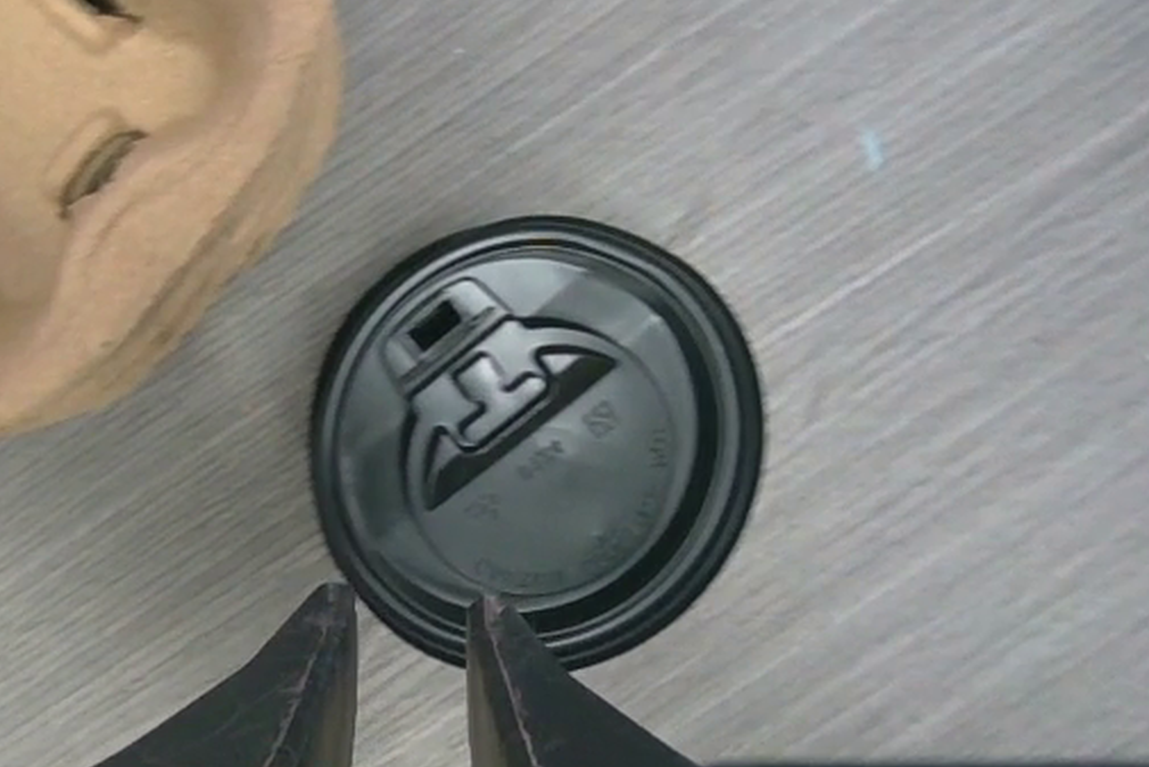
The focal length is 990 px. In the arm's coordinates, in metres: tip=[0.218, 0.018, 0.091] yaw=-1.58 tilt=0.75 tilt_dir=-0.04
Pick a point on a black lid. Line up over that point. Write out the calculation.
Black lid: at (538, 401)
Going straight down, the gripper lands at: (404, 554)
Offset right in the image: about 0.028 m
Offset up in the image: about 0.031 m
Image right, in the arm's axes = (cos(yaw), sin(yaw)) = (cos(-1.58), sin(-1.58)) = (-0.009, -1.000)
Image up, in the arm's axes = (-sin(yaw), cos(yaw)) = (1.000, -0.009)
Move = offset right * image right + offset up * image up = 0.028 * (-0.009, -1.000) + 0.031 * (1.000, -0.009) = (0.031, -0.028) m
New position = tip + move = (0.218, 0.018) + (0.031, -0.028) = (0.249, -0.010) m
Distance to move = sqrt(0.031^2 + (-0.028)^2) = 0.042 m
Lined up before the move (within 0.02 m)? 0.042 >= 0.02, so no
